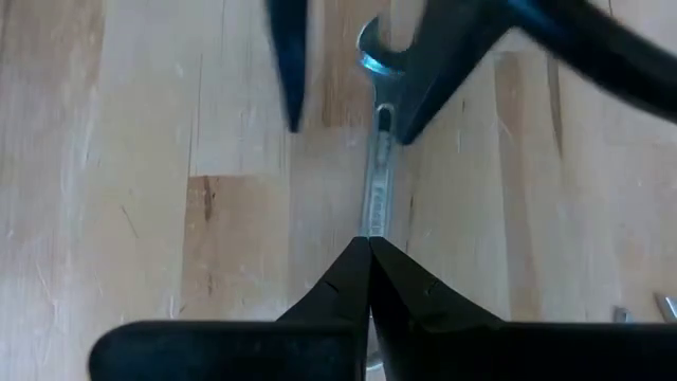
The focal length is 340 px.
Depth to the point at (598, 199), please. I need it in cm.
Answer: about 13.8 centimetres
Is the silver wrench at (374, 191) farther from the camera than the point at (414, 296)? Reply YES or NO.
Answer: YES
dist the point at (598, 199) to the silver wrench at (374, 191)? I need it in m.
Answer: about 0.091 metres
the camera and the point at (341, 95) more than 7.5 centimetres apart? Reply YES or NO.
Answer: YES
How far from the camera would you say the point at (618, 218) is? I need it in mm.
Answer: about 137 millimetres
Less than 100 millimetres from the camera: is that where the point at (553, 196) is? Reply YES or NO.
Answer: NO
